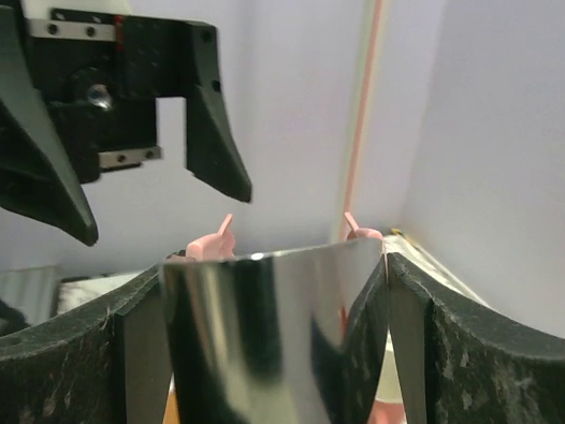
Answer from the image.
- Please report the distance between the lens and the spot at pixel (74, 278).
A) 50.8 cm B) 20.9 cm C) 79.2 cm D) 32.6 cm
- C)
- Please report the distance between the lens and the spot at pixel (524, 252).
A) 35.8 cm B) 70.1 cm
- B)
- Please report the distance between the lens and the spot at pixel (180, 344).
A) 2.5 cm B) 10.7 cm C) 5.2 cm
- B)
- Please report the distance between the lens and the spot at pixel (421, 217).
A) 95.5 cm B) 165.5 cm
- A)
- Please report the distance between the lens and the spot at pixel (437, 64).
A) 46.0 cm B) 25.1 cm C) 84.2 cm D) 13.7 cm
- C)
- Please report the distance between the lens and the spot at pixel (200, 47).
A) 16.6 cm B) 27.6 cm C) 10.0 cm
- B)
